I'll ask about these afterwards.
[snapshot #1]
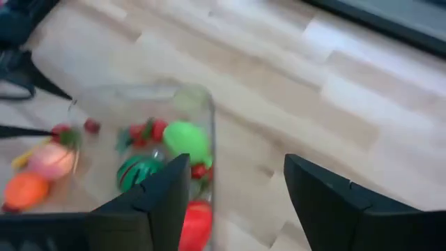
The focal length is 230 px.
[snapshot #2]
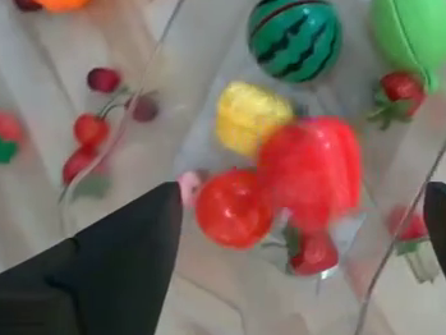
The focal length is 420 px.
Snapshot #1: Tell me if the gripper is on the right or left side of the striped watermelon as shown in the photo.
Right.

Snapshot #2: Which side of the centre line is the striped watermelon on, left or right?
Right.

